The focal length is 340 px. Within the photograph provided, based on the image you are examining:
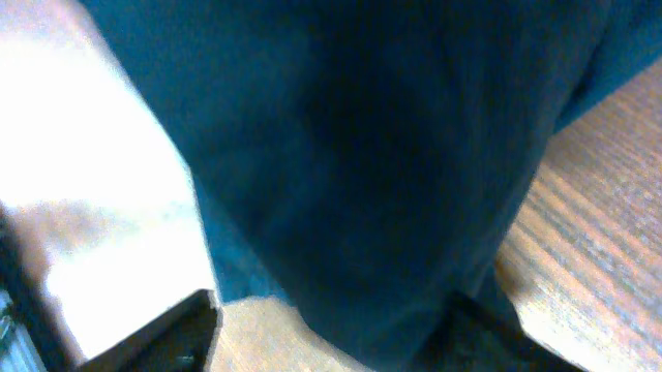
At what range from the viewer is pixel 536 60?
0.133m

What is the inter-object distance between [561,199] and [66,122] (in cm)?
37.0

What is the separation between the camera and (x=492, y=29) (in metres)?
0.130

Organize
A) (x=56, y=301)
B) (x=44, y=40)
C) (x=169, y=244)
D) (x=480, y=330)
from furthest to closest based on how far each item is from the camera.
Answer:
1. (x=44, y=40)
2. (x=56, y=301)
3. (x=169, y=244)
4. (x=480, y=330)

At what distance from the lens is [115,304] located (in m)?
0.260

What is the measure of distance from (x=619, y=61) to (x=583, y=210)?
6.2 cm

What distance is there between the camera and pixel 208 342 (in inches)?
3.54

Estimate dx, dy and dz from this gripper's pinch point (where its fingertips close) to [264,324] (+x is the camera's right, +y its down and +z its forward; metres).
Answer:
(-0.039, 0.051, 0.110)

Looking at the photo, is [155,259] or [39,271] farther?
[39,271]

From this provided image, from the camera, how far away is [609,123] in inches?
5.52

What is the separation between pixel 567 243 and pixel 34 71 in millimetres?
442

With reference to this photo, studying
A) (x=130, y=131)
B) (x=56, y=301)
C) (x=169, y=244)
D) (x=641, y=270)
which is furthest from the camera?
(x=56, y=301)

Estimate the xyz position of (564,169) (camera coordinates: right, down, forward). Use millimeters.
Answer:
(104, -7, 146)

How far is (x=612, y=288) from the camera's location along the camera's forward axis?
13.8 cm

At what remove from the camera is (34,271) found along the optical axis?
30.7 centimetres

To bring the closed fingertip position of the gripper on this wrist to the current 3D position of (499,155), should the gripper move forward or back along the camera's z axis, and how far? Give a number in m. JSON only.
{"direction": "forward", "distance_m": 0.040}

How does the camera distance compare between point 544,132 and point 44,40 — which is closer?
point 544,132

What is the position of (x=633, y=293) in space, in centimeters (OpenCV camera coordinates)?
(12.4, 4.4, 13.5)

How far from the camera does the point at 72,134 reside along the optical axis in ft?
0.951

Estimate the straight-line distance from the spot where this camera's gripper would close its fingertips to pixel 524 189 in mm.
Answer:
107

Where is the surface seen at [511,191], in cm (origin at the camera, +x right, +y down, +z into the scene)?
(7.7, 0.3, 14.1)

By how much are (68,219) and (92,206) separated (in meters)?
0.035

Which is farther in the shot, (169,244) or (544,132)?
(169,244)

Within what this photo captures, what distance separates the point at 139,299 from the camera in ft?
0.819

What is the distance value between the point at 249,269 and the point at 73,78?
0.246m

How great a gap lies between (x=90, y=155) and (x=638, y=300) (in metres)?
0.362

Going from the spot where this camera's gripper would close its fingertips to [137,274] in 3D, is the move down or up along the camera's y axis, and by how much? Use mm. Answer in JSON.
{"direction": "down", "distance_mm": 33}
